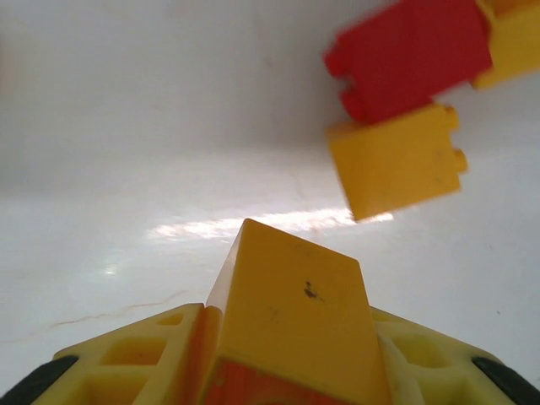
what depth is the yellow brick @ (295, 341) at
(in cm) approx. 6.5 centimetres
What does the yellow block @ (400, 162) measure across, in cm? approx. 3.8 centimetres
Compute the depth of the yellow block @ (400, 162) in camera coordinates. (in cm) approx. 11.2 centimetres
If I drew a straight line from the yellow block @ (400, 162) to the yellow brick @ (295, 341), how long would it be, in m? approx. 0.074 metres
